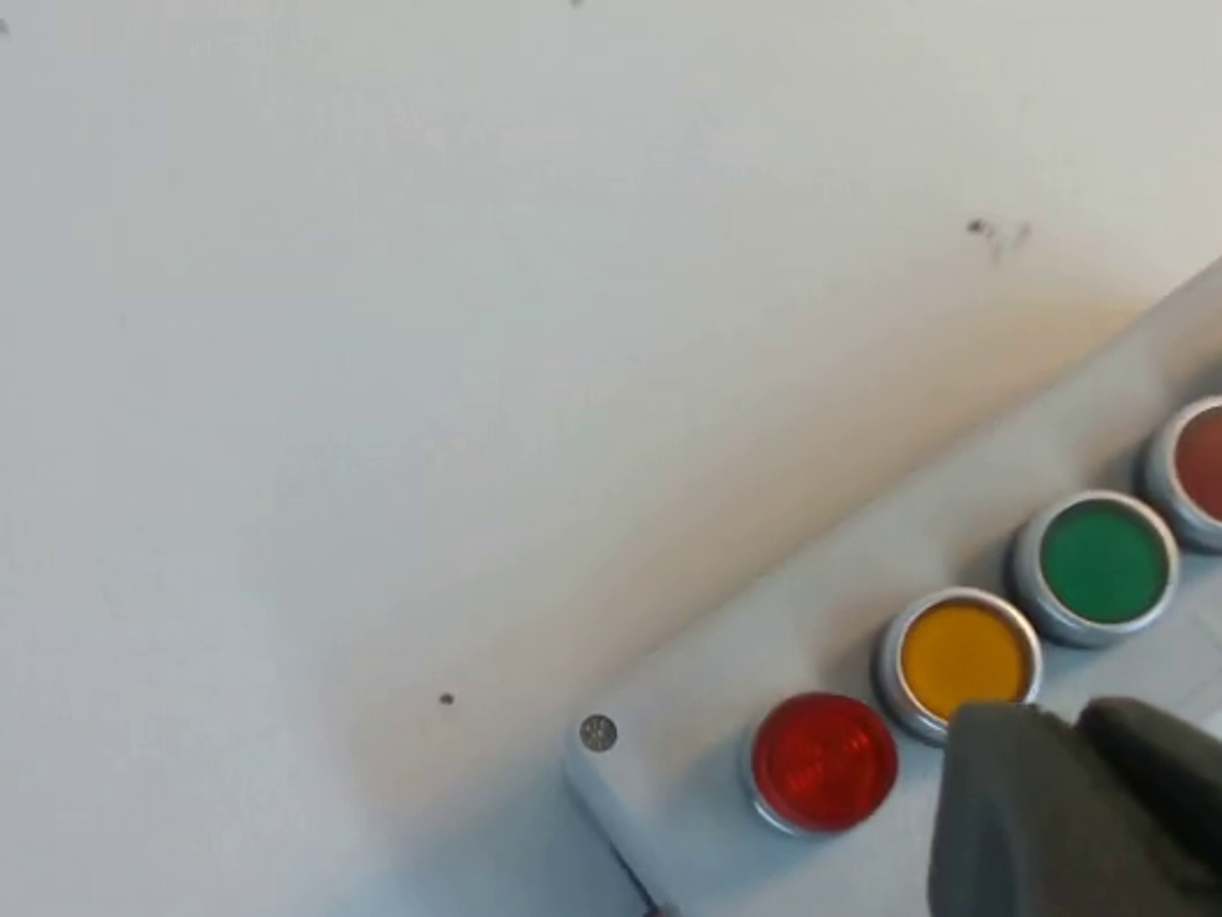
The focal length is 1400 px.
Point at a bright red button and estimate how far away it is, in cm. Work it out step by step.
Location: (825, 758)
Edges: (749, 764), (897, 764)
Span in the image = 897 - 749 = 148 px
Actual span ~ 2.6 cm
Depth = focal length * actual span / span in the image = 1400 * 2.6 / 148 = 24.6 cm
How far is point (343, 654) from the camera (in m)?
0.344
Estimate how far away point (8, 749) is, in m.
0.341
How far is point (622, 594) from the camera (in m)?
0.345
